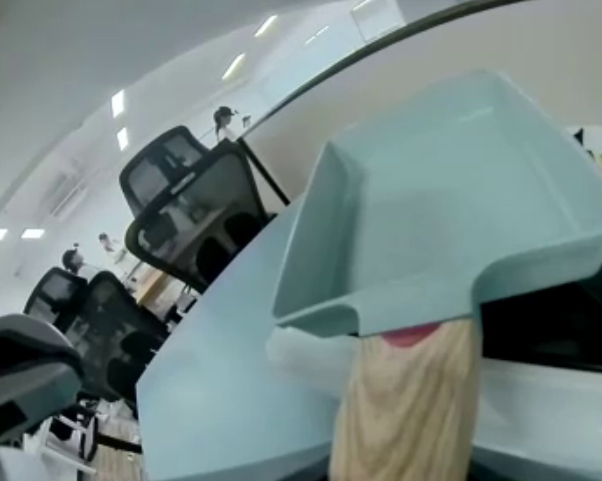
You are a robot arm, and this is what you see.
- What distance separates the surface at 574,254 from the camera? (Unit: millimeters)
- It's 62 mm away.
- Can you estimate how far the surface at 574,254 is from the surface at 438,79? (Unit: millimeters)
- About 523 mm apart.
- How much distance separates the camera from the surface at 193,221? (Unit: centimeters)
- About 100.3 cm.
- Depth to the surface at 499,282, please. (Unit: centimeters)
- The surface at 499,282 sits about 7.7 cm away.
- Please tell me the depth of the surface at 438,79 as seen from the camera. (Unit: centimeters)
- Close to 44.7 cm.
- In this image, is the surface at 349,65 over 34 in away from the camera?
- No
